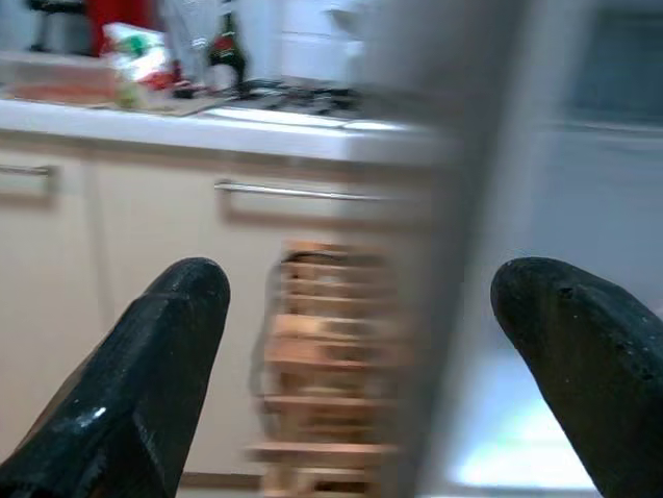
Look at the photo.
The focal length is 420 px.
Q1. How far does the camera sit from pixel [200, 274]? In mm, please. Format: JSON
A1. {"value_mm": 87}

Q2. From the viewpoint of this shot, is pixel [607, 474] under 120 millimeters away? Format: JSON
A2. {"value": true}

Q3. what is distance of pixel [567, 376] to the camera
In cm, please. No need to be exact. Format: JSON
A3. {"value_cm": 8}

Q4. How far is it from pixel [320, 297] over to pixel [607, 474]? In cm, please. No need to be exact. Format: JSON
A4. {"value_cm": 43}

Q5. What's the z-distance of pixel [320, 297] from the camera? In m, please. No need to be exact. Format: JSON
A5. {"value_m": 0.50}

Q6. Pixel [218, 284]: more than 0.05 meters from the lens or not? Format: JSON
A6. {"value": true}

